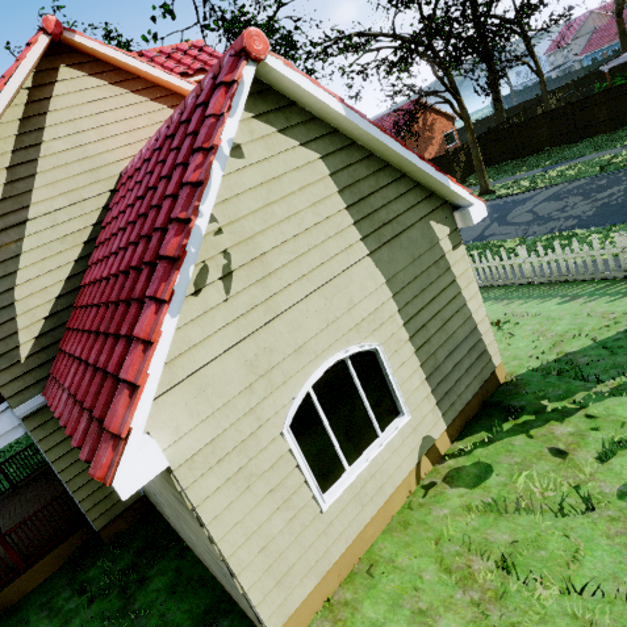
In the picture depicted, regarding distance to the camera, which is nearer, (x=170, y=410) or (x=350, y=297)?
(x=170, y=410)

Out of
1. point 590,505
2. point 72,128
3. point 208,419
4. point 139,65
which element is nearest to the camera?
point 208,419

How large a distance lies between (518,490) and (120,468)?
5153 mm

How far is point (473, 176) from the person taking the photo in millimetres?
29159

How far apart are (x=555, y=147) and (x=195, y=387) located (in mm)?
29937

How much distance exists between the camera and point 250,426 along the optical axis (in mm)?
4869

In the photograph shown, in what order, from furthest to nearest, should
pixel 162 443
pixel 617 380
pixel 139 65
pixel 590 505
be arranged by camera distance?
pixel 139 65
pixel 617 380
pixel 590 505
pixel 162 443

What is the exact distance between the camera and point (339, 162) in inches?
228

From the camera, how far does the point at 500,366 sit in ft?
27.3

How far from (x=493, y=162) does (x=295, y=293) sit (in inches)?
1166

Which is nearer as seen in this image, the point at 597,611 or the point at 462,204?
the point at 597,611

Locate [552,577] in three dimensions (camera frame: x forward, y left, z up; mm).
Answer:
(4892, -2584, -2872)

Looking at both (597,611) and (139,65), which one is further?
(139,65)

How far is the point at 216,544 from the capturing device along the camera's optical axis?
462 cm

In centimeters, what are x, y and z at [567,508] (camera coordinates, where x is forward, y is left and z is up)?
(556, -312, -240)

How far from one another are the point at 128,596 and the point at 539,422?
24.0ft

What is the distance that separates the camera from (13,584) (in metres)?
7.91

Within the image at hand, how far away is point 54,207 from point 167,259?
5382mm

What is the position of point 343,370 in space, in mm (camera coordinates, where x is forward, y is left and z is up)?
(5861, -391, -765)

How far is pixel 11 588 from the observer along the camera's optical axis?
7.88 m

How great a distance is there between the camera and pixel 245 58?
14.9 ft

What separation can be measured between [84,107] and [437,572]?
33.0ft

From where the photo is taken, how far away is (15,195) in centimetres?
743
